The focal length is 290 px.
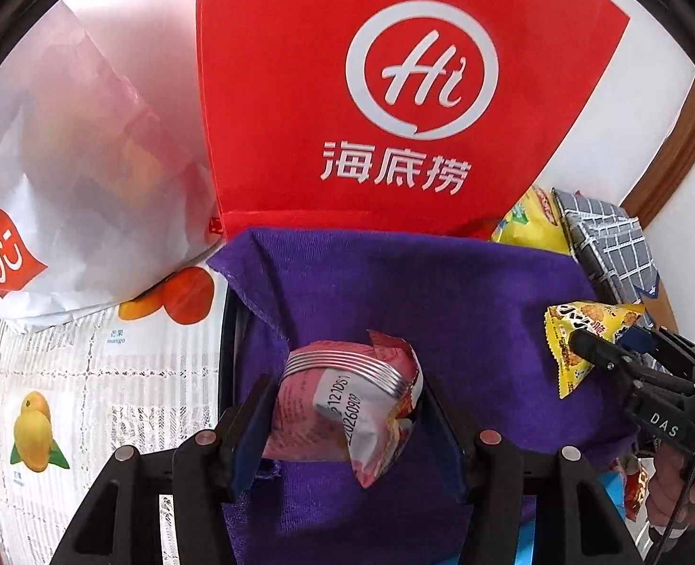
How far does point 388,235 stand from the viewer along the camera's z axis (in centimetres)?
20.7

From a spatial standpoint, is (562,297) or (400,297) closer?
(400,297)

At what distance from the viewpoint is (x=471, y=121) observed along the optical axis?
0.141 metres

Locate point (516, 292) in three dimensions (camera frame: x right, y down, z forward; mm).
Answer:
(155, 6, 236)

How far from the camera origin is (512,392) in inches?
7.15

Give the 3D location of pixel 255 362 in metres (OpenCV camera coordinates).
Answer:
(-0.053, 0.045, 0.156)

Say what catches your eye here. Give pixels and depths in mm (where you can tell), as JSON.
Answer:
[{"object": "purple cloth", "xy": [447, 299], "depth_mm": 219}, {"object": "white plastic bag", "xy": [67, 165]}, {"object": "pink snack packet", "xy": [347, 404], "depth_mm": 80}, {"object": "fruit-printed table cover", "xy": [91, 379]}, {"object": "red paper bag", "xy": [399, 109], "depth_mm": 136}]

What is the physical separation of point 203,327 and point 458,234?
0.205m

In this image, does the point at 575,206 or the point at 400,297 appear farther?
the point at 575,206

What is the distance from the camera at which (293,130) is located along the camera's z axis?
140mm

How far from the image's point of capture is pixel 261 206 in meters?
0.180

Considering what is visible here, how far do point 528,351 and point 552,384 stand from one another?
1.49 inches

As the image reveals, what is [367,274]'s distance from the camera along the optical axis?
0.707 ft

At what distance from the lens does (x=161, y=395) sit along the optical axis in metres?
0.146

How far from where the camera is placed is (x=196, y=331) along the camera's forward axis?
177 millimetres

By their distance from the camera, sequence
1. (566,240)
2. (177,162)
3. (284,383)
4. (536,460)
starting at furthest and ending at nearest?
1. (566,240)
2. (177,162)
3. (284,383)
4. (536,460)

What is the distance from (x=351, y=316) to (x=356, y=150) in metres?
0.108

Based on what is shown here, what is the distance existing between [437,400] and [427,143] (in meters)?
0.140
